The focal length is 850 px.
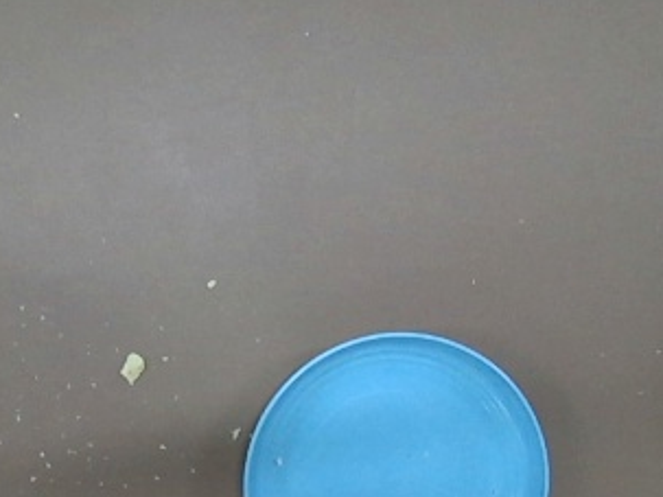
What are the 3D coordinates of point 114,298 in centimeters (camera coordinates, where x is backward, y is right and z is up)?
(-54.3, -14.2, -3.3)

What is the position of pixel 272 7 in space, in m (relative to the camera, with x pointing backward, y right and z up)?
(-0.561, -0.039, 0.152)

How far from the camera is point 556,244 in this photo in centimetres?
58.4

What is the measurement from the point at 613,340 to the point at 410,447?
154 mm

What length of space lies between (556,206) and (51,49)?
1.127ft

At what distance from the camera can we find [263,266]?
1.828 feet

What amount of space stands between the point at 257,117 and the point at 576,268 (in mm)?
233

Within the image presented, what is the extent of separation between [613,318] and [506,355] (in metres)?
0.076

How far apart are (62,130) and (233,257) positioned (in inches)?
5.39

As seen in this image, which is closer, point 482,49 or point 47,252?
point 47,252

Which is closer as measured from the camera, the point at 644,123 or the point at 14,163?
the point at 14,163

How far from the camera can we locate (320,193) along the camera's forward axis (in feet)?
1.848

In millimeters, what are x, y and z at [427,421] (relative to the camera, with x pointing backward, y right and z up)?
(-563, 63, -115)

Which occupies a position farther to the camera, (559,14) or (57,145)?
(559,14)

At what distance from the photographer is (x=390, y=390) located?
56.0 centimetres

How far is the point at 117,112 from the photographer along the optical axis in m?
0.546

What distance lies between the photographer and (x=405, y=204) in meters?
0.571

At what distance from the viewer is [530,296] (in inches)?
22.87

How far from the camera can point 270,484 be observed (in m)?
0.543

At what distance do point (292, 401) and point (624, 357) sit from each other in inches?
8.88

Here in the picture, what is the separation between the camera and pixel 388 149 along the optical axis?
570 millimetres
